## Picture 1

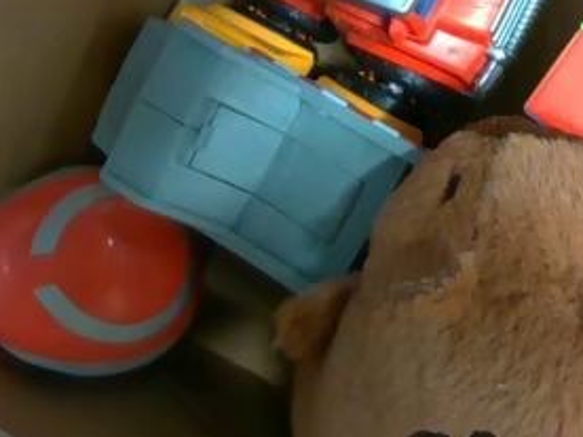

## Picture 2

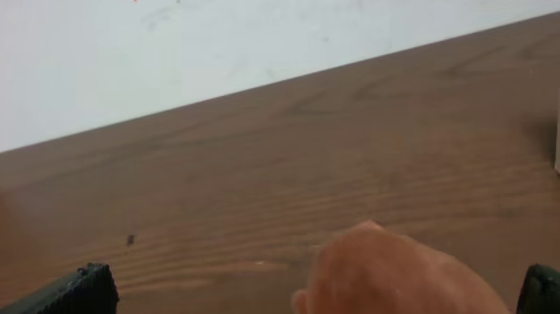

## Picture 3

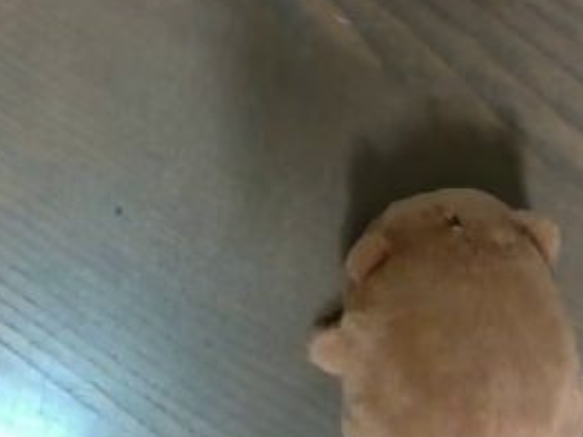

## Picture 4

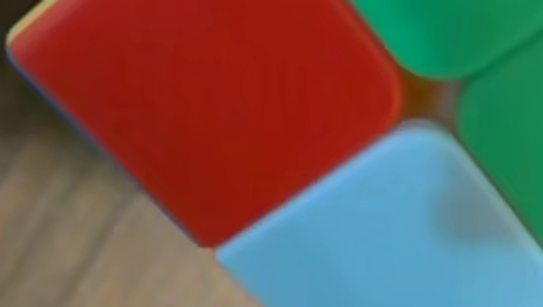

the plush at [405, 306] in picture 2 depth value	18 cm
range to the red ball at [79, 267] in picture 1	18 cm
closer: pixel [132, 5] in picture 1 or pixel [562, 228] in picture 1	pixel [562, 228] in picture 1
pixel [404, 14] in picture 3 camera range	31 cm
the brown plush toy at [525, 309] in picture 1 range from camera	12 cm
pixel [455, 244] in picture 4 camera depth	7 cm
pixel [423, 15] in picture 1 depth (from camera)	17 cm
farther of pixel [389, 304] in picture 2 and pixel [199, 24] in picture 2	pixel [199, 24] in picture 2
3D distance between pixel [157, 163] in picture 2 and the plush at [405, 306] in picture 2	40 cm
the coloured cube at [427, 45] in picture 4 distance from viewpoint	6 cm
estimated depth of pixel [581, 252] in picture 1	13 cm
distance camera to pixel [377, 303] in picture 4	7 cm
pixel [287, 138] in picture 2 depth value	48 cm
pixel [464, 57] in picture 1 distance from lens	18 cm
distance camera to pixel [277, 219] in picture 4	7 cm
